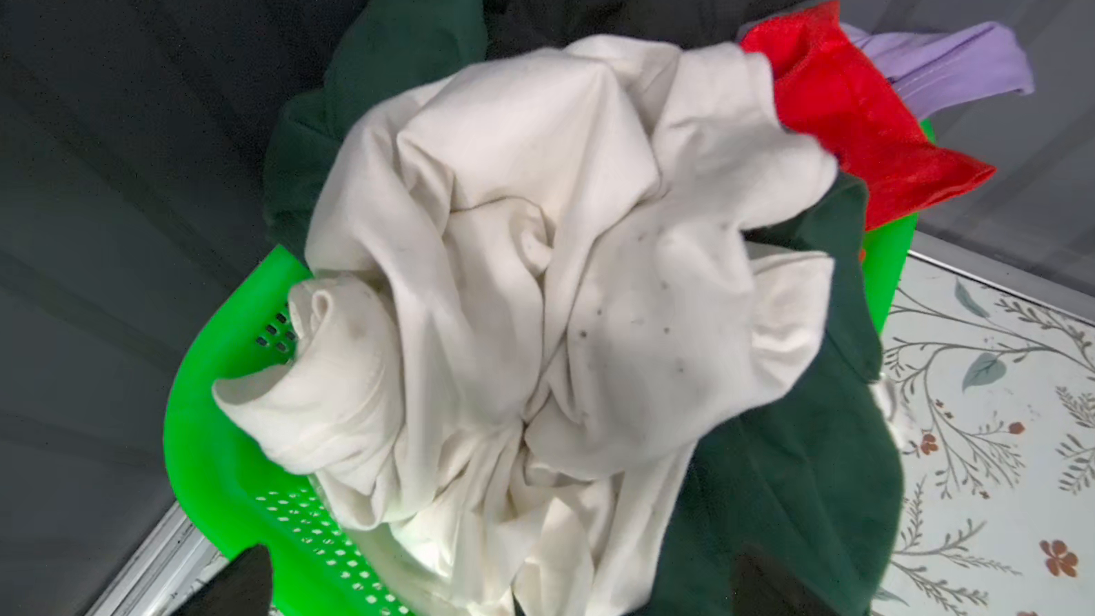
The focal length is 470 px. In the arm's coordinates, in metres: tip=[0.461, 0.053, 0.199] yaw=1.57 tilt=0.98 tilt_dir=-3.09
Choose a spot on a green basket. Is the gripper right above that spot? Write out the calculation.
Green basket: at (236, 452)
Spot straight below the gripper: (512, 580)
Offset right in the picture ≈ -0.124 m
Offset up in the picture ≈ 0.049 m
Picture right, in the arm's axes = (cos(yaw), sin(yaw)) = (cos(1.57), sin(1.57)) = (0.001, 1.000)
Picture up, in the arm's axes = (-sin(yaw), cos(yaw)) = (-1.000, 0.001)
Move = offset right × picture right + offset up × picture up = -0.124 × (0.001, 1.000) + 0.049 × (-1.000, 0.001) = (-0.049, -0.124) m
Target = tip + move = (0.461, 0.053) + (-0.049, -0.124) = (0.412, -0.071) m
Length of the move = √((-0.049)² + (-0.124)²) = 0.133 m
Lined up (within 0.02 m)? 0.133 ≥ 0.02, so no
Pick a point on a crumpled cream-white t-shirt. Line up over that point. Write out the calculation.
Crumpled cream-white t-shirt: at (551, 294)
Spot straight below the gripper: (512, 580)
Offset right in the picture ≈ 0.019 m
Offset up in the picture ≈ 0.091 m
Picture right, in the arm's axes = (cos(yaw), sin(yaw)) = (cos(1.57), sin(1.57)) = (0.001, 1.000)
Picture up, in the arm's axes = (-sin(yaw), cos(yaw)) = (-1.000, 0.001)
Move = offset right × picture right + offset up × picture up = 0.019 × (0.001, 1.000) + 0.091 × (-1.000, 0.001) = (-0.091, 0.019) m
Target = tip + move = (0.461, 0.053) + (-0.091, 0.019) = (0.370, 0.072) m
Length of the move = √((-0.091)² + 0.019²) = 0.093 m
Lined up to begin with (within 0.02 m)? 0.093 ≥ 0.02, so no
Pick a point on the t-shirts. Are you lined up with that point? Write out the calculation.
T-shirts: at (767, 502)
Spot straight below the gripper: (512, 580)
Offset right in the picture ≈ 0.083 m
Offset up in the picture ≈ 0.019 m
Picture right, in the arm's axes = (cos(yaw), sin(yaw)) = (cos(1.57), sin(1.57)) = (0.001, 1.000)
Picture up, in the arm's axes = (-sin(yaw), cos(yaw)) = (-1.000, 0.001)
Move = offset right × picture right + offset up × picture up = 0.083 × (0.001, 1.000) + 0.019 × (-1.000, 0.001) = (-0.019, 0.083) m
Target = tip + move = (0.461, 0.053) + (-0.019, 0.083) = (0.442, 0.136) m
Length of the move = √((-0.019)² + 0.083²) = 0.085 m
Lined up (within 0.02 m)? 0.085 ≥ 0.02, so no
